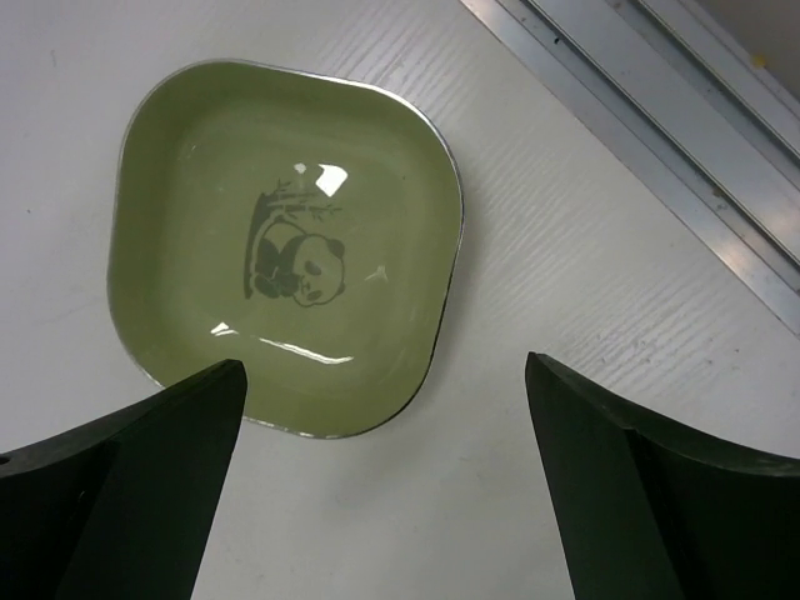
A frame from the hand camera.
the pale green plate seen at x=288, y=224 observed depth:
0.228m
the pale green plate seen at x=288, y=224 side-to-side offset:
0.047m left
